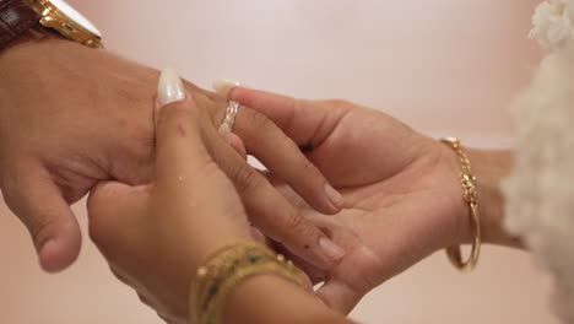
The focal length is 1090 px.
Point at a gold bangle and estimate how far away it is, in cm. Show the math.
Location: (472, 210)
Edge pixels: (459, 140), (469, 271)
Span in the image = sqrt((469 - 459)**2 + (271 - 140)**2) = 131 px
Actual span ~ 6.1 cm
Distance from the camera = focal length * actual span / span in the image = 1090 * 6.1 / 131 = 50.8 cm
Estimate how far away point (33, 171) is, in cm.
44.9
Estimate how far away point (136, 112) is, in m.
0.474
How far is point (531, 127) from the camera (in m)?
0.299
